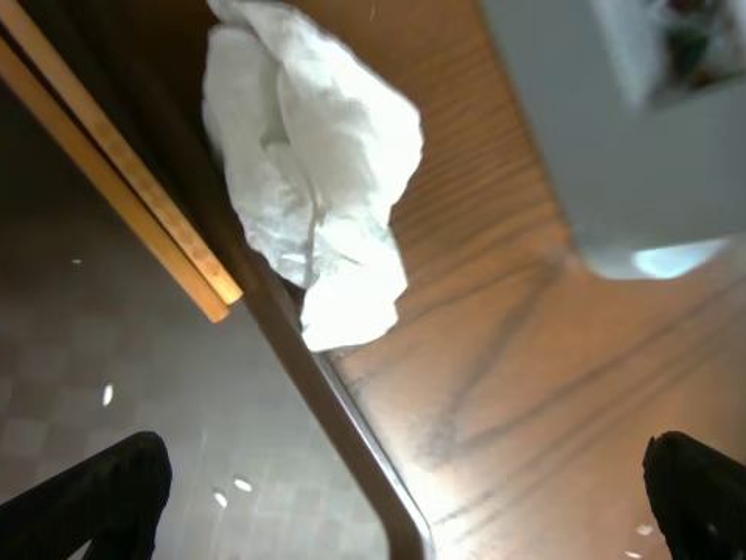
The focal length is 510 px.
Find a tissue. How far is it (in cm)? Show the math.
Position in the image: (311, 125)
Opposite edges: (226, 175), (411, 175)
Size in the image = 411 - 226 = 185 px
Real size ≈ 6.4 cm
Distance from the camera = focal length × real size / size in the image = 510 × 6.4 / 185 = 17.6 cm
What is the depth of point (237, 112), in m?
0.160
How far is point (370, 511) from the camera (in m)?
0.209
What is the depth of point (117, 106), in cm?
16.8
